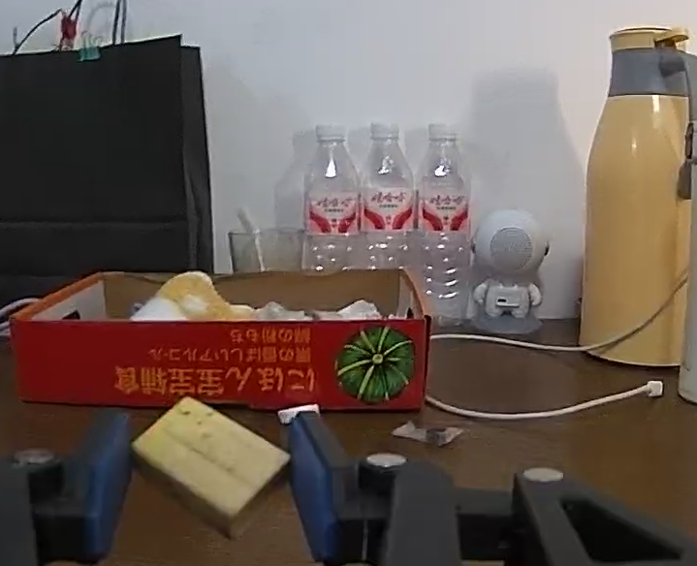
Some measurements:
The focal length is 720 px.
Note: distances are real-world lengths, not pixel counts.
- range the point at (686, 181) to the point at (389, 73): 14.9 inches
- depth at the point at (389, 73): 32.5 inches
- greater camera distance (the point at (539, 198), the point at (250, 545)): the point at (539, 198)
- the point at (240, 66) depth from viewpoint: 32.8 inches
